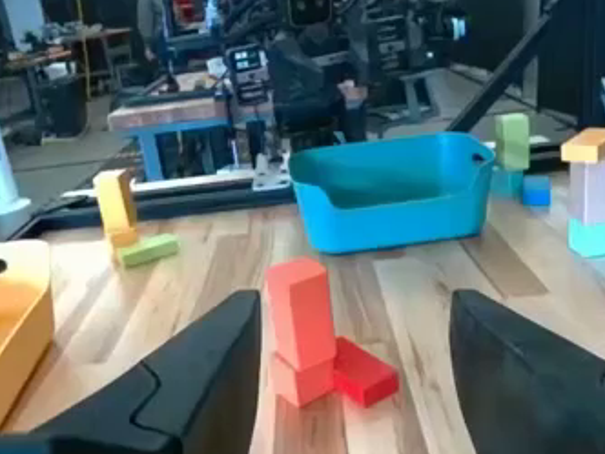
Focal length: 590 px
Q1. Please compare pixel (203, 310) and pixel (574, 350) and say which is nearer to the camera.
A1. Pixel (574, 350)

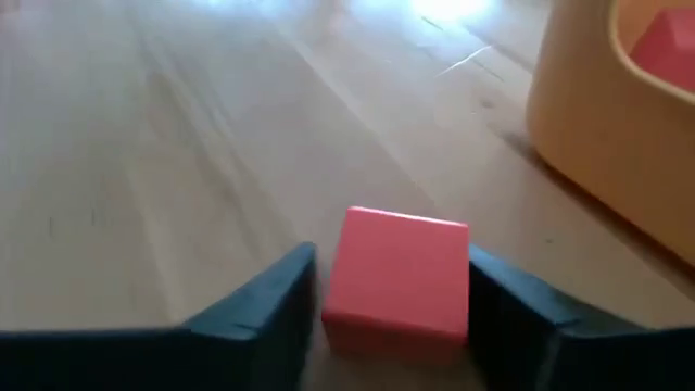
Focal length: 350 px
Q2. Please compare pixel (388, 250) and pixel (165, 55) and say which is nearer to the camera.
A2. Pixel (388, 250)

